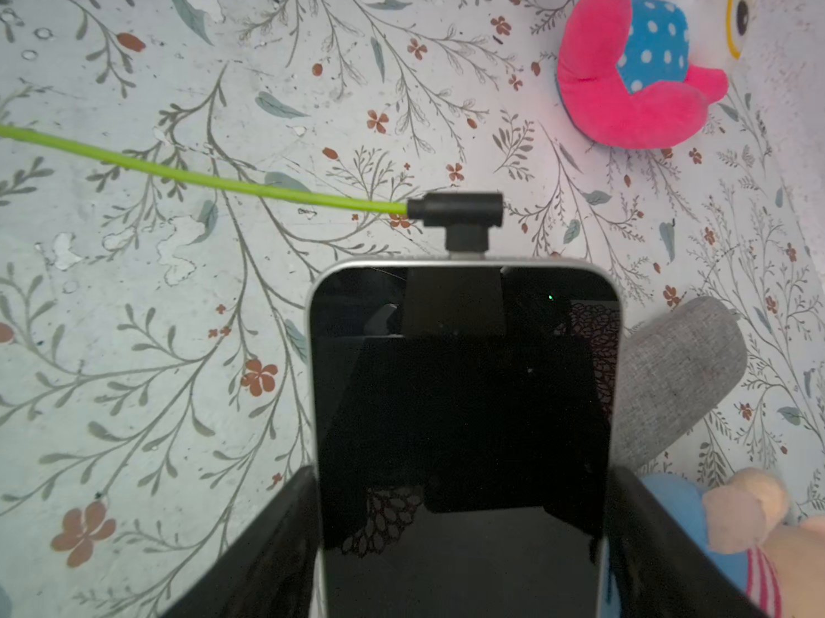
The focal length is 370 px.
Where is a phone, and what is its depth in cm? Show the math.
Location: (463, 357)
Opposite edges: (314, 439), (609, 438)
Apparent size = √((609 - 314)² + (439 - 438)²) = 295 px
True size ≈ 7.5 cm
Distance = focal length × true size / apparent size = 370 × 7.5 / 295 = 9.4 cm
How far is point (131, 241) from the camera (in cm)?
16.6
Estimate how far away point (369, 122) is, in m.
0.227
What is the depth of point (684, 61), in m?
0.263
